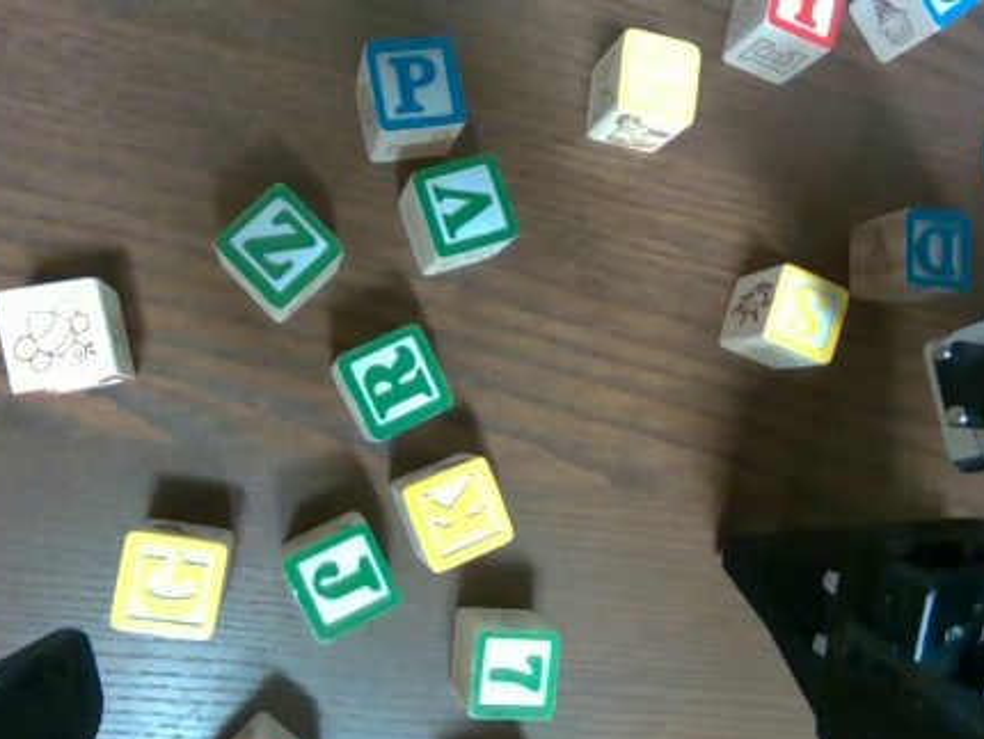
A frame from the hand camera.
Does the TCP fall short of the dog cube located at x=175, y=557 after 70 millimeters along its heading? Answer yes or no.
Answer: yes
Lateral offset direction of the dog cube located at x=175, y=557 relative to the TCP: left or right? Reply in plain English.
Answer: Should be left.
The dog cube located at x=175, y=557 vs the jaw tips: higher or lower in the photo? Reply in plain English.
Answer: The dog cube located at x=175, y=557 is higher in the photo.
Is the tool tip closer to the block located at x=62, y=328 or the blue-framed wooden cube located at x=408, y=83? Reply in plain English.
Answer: closer: the block
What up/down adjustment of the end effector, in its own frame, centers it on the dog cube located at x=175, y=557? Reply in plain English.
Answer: The gripper should go 65 millimeters down.
